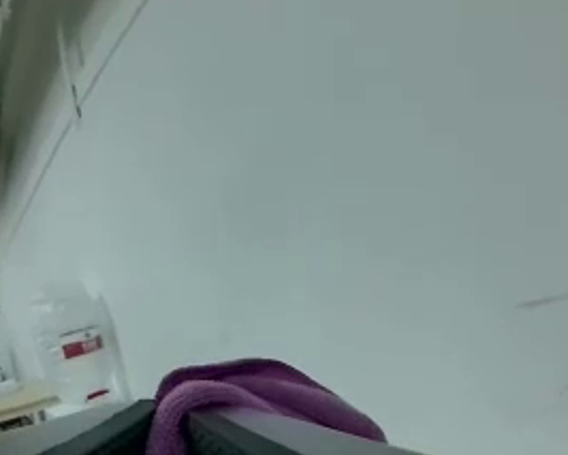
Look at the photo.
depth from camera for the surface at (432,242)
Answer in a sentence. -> Relative to the camera, the surface at (432,242) sits at a depth of 51.0 cm.
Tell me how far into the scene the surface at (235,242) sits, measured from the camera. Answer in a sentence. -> The surface at (235,242) has a depth from the camera of 74.3 cm.
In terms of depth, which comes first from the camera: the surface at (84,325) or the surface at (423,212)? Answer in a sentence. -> Out of the surface at (84,325) and the surface at (423,212), closest to the camera is the surface at (423,212).
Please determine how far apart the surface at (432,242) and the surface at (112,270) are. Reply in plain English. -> Straight-line distance, the surface at (432,242) to the surface at (112,270): 107.8 cm.
